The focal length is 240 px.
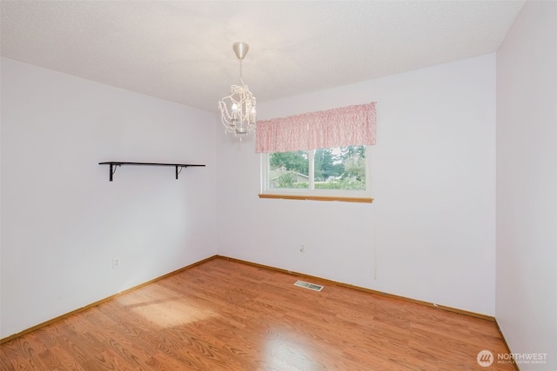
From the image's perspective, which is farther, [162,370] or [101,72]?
[101,72]

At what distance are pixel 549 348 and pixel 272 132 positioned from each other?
123 inches

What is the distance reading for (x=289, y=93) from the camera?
3.19m

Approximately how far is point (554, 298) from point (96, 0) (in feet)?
9.91

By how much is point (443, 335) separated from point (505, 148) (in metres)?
1.65

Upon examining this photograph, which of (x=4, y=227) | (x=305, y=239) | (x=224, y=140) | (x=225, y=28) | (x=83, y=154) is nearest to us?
(x=225, y=28)

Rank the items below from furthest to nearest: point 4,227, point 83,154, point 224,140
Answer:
point 224,140 > point 83,154 > point 4,227

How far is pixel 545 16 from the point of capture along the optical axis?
1.29 m

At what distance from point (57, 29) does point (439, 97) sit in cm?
329

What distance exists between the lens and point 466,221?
2.30 meters

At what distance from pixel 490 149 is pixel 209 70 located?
279 centimetres

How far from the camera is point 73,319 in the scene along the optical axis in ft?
7.82

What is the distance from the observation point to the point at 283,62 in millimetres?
2260

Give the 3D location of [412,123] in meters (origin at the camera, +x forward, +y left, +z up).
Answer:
(2.54, -1.43, 0.66)

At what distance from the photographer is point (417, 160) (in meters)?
2.52

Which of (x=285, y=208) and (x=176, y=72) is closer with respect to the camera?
(x=176, y=72)

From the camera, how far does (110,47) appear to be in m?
1.96

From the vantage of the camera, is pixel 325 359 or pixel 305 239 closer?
pixel 325 359

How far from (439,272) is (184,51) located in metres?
3.22

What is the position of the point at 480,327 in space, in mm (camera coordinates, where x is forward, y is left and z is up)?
(2139, -1819, -1275)

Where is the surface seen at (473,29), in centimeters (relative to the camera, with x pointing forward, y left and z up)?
(179, -146, 118)

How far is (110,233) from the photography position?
2.79 meters

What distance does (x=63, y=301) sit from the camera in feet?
7.92
